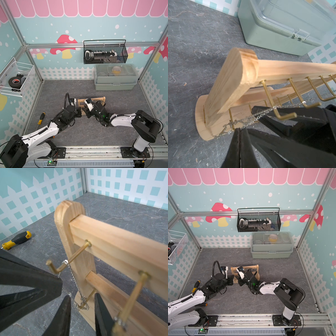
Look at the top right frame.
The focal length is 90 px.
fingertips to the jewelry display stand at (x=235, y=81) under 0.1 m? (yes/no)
yes

